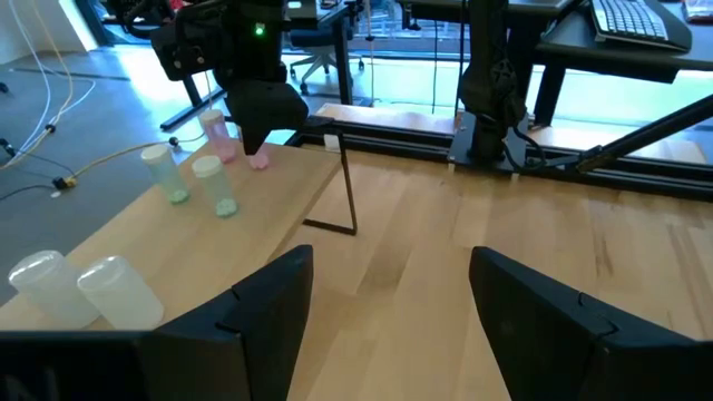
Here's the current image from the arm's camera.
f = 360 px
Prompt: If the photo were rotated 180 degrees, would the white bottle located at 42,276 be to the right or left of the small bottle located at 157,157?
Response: Right

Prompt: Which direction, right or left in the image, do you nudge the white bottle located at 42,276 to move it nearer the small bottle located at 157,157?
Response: Right

